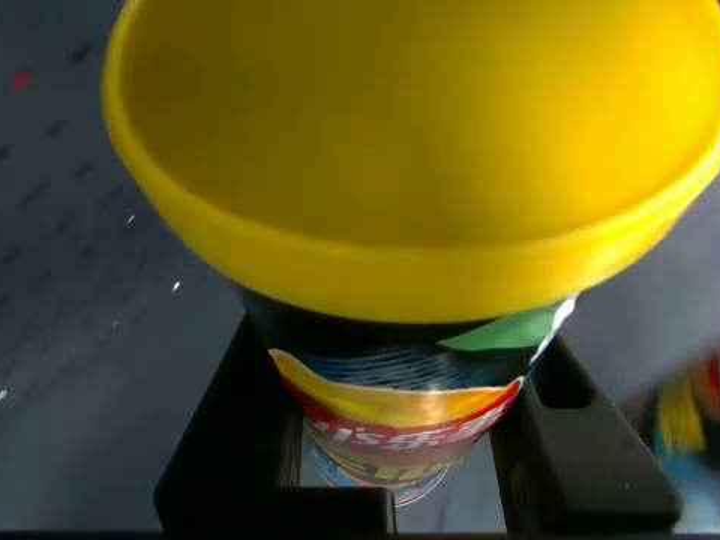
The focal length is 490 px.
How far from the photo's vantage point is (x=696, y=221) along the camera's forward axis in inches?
14.26

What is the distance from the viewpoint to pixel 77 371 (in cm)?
32.2

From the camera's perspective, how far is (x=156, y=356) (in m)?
0.326

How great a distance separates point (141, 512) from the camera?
0.272 meters

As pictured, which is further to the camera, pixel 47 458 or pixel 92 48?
pixel 47 458

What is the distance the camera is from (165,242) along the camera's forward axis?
1.044 feet

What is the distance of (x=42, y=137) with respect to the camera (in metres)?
0.232

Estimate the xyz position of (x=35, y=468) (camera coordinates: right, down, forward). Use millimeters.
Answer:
(-196, 120, 289)

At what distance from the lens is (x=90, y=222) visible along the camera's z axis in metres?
0.276

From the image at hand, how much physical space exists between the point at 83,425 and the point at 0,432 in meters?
0.053

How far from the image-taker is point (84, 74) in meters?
0.228

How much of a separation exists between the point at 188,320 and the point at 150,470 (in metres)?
0.100

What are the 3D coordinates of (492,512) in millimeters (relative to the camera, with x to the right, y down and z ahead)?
(72, 131, 263)

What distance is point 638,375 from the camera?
300mm

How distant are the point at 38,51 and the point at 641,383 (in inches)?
14.19

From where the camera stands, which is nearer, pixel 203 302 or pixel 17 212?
pixel 17 212

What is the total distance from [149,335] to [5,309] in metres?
0.086

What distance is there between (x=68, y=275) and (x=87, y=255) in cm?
1.6

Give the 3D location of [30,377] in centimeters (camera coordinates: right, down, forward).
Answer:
(-21.5, 7.0, 31.3)

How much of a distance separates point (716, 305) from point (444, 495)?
0.723 feet

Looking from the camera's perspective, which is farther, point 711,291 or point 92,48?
point 711,291
